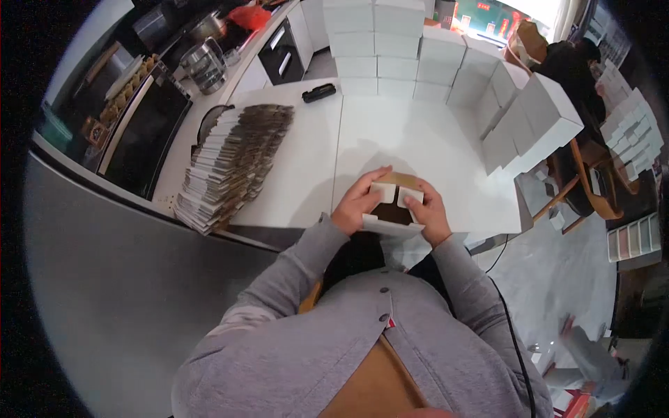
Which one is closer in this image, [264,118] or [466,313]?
[466,313]

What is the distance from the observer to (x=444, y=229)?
1.339 ft

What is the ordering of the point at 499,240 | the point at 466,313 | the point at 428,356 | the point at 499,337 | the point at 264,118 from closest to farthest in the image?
the point at 428,356 < the point at 499,337 < the point at 466,313 < the point at 264,118 < the point at 499,240

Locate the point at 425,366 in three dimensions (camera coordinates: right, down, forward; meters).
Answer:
(0.092, 0.191, 0.201)

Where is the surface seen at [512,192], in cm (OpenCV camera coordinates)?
(47.6, -6.0, 49.4)

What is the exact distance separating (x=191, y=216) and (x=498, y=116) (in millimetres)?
815

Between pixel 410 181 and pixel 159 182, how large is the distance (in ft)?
2.805

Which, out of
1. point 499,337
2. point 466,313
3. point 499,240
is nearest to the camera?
point 499,337

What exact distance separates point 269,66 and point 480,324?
158.8 centimetres

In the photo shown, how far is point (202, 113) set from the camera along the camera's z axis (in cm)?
65.3

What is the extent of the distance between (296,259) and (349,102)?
493mm

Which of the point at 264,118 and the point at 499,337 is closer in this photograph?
the point at 499,337

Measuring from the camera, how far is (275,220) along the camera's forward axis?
1.749 ft

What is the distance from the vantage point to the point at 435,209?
1.367 ft

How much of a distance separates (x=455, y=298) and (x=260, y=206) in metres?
0.536

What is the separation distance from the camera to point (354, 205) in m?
0.404

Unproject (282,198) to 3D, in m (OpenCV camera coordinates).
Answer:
(-0.181, -0.037, 0.547)

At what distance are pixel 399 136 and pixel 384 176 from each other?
21.3 centimetres

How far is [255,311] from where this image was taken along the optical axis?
33.2cm

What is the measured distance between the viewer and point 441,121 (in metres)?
0.566

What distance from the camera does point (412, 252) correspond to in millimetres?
1328

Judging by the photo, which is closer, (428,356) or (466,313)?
(428,356)

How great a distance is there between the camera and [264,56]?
96.6cm
